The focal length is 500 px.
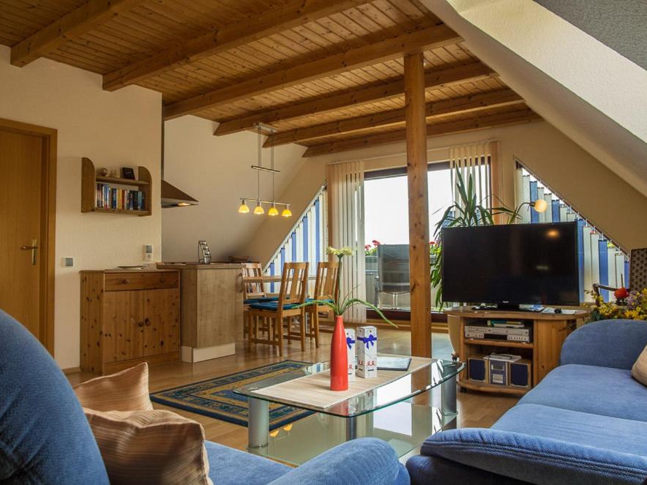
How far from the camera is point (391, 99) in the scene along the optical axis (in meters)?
6.01

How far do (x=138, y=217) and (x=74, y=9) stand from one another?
6.80 feet

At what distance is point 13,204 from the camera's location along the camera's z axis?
4415 millimetres

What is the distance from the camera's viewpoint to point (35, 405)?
0.59 meters

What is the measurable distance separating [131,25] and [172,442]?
418 cm

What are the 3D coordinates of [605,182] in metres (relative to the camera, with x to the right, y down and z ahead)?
(3.28, -0.69, 5.81)

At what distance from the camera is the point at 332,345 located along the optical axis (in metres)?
2.03

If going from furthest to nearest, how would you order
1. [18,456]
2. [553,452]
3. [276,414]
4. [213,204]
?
[213,204] → [276,414] → [553,452] → [18,456]

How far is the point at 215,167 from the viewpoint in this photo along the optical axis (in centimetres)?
719

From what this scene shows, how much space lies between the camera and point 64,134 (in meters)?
4.65

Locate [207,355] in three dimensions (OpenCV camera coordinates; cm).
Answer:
(-115, 112, 494)

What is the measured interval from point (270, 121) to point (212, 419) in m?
4.39

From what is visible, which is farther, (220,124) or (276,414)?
(220,124)

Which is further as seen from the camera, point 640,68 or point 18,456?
point 640,68

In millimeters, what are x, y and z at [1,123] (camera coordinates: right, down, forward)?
(-2743, -1015, 4220)

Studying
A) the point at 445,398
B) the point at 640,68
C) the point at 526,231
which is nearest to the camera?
the point at 640,68

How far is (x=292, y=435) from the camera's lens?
7.33 ft

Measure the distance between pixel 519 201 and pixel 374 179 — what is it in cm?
228

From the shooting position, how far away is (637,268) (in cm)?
477

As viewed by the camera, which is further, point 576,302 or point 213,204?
point 213,204

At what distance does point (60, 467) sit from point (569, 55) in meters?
2.31

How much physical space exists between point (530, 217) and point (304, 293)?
3.12m

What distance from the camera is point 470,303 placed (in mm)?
4061
